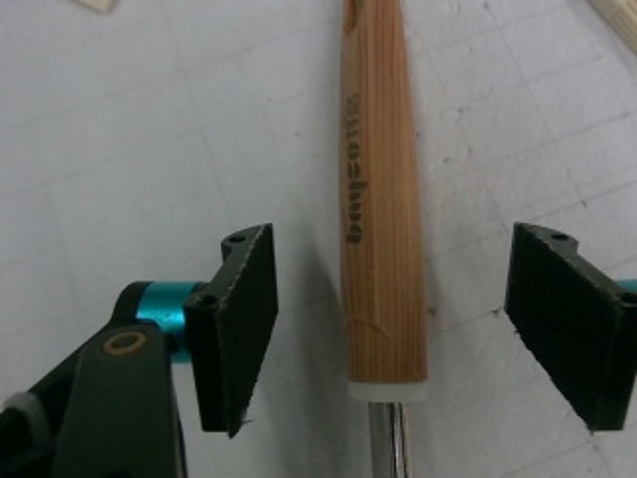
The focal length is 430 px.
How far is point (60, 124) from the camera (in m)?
0.129
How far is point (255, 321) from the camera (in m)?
0.082
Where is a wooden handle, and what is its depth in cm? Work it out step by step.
Position in the image: (379, 182)
Edges: (341, 193), (416, 191)
Size in the image = sqrt((416 - 341)^2 + (193 - 191)^2) = 75 px
Actual size: about 1.9 cm
Depth = focal length * actual size / size in the image = 430 * 1.9 / 75 = 10.9 cm
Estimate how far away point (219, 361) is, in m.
0.066
